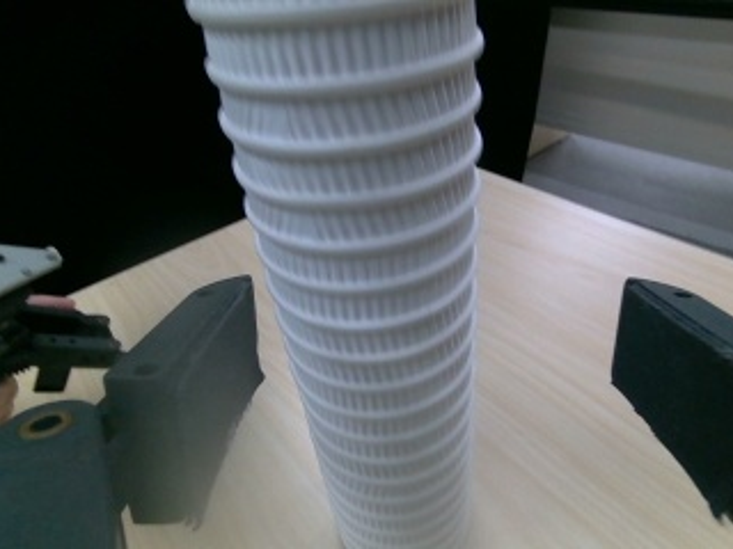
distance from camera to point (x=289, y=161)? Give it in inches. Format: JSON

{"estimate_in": 5.3}

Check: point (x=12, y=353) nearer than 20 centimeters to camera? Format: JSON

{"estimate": false}

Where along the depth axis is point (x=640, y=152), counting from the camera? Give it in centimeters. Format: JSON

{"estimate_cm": 167.2}

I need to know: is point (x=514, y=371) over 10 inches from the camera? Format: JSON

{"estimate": true}

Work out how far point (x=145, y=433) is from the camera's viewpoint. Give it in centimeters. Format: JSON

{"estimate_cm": 6.9}

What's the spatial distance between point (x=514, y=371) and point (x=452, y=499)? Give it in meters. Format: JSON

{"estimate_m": 0.150}

